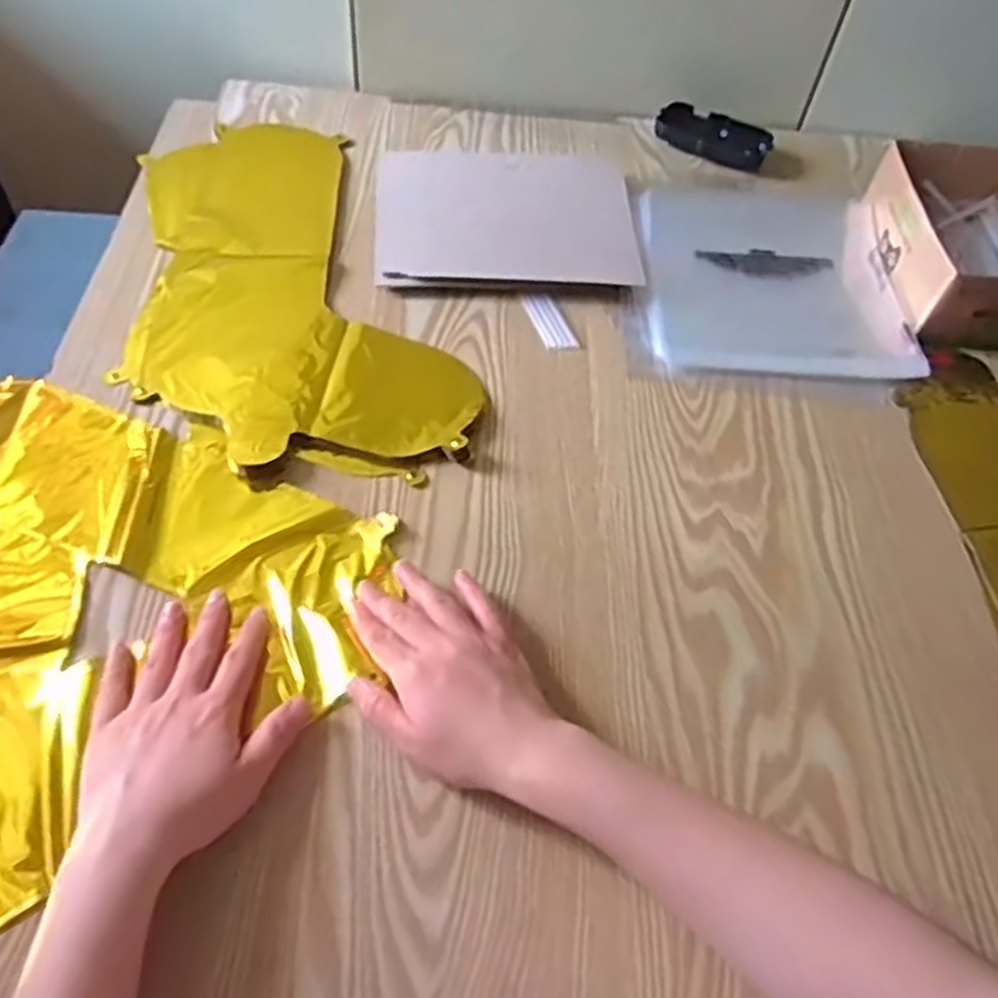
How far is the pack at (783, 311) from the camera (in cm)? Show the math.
Opposite edges: (646, 323), (917, 338)
True span ≈ 23.0 cm
Apparent span = sqrt((917 - 646)^2 + (338 - 323)^2) = 271 px
Focal length ≈ 820 px
Distance from the camera = focal length * true span / apparent span = 820 * 23.0 / 271 = 69.6 cm
